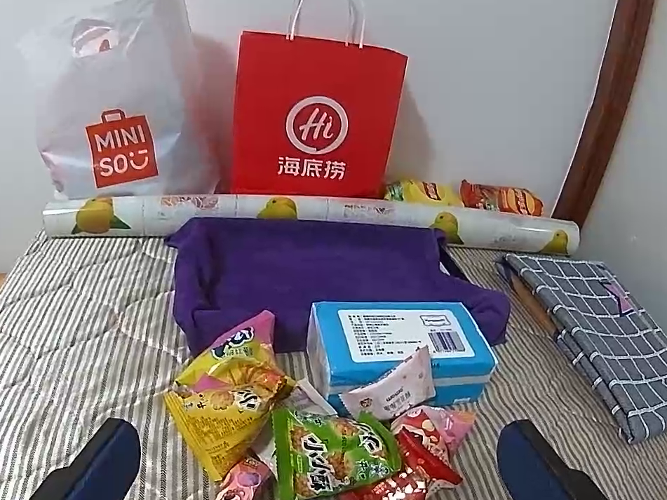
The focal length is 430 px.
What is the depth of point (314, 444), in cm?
25.6
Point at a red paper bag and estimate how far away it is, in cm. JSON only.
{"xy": [313, 102], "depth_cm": 52.7}
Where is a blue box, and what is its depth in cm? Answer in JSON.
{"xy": [355, 343], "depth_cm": 34.8}
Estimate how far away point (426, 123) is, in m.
0.679
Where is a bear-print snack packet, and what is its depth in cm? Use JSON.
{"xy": [325, 456], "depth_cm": 25.5}
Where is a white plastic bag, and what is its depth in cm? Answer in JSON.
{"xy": [114, 73], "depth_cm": 41.9}
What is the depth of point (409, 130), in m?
0.682
